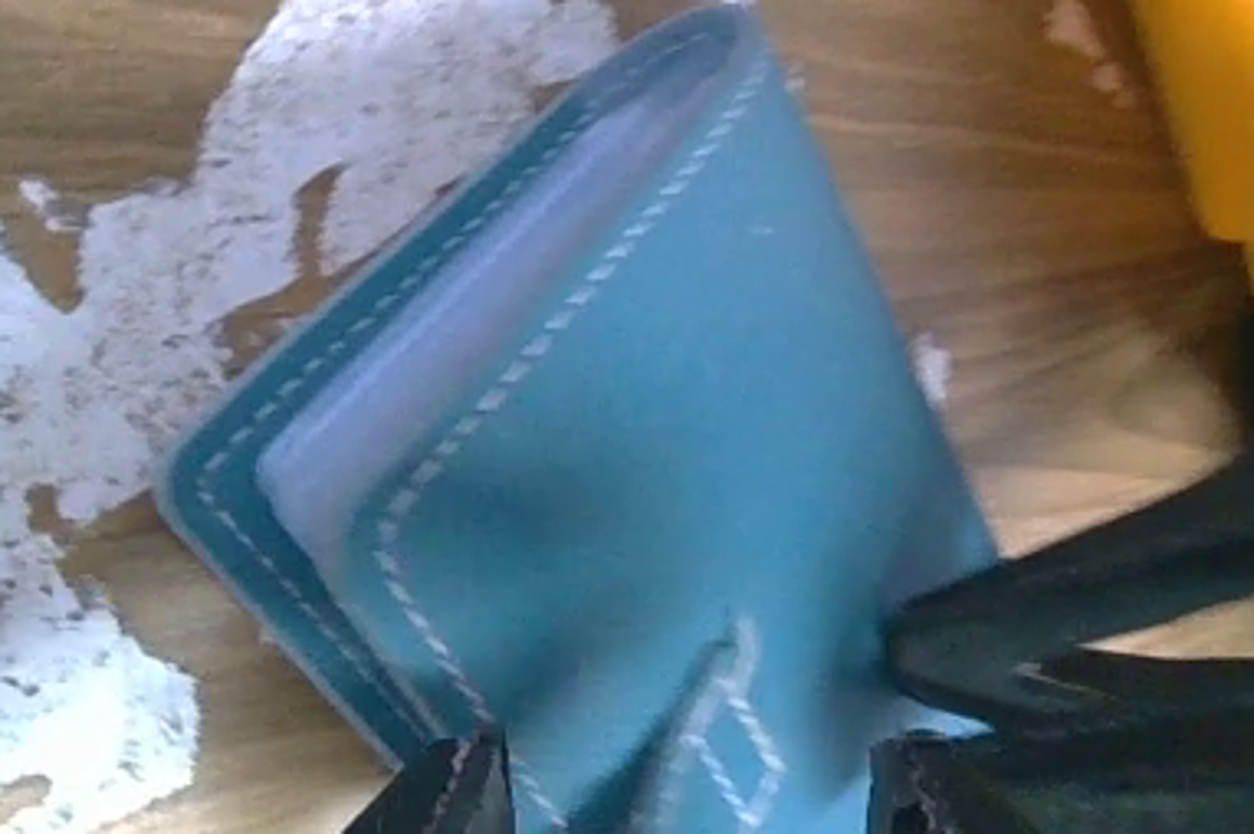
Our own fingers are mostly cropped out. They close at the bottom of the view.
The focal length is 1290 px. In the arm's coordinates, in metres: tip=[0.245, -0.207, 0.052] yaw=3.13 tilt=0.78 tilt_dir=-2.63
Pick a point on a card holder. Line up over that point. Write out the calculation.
Card holder: at (599, 474)
Going straight down, the gripper lands at: (575, 759)
Gap right in the picture ~ 0.004 m
Gap up in the picture ~ 0.023 m
Picture right, in the arm's axes = (cos(yaw), sin(yaw)) = (cos(3.13), sin(3.13)) = (-1.000, 0.012)
Picture up, in the arm's axes = (-sin(yaw), cos(yaw)) = (-0.012, -1.000)
Move = gap right * picture right + gap up * picture up = 0.004 * (-1.000, 0.012) + 0.023 * (-0.012, -1.000) = (-0.004, -0.023) m
Goal = tip + move = (0.245, -0.207) + (-0.004, -0.023) = (0.241, -0.230) m
Length of the move = sqrt((-0.004)**2 + (-0.023)**2) = 0.023 m
Lined up to begin with (within 0.02 m)? 0.023 >= 0.02, so no
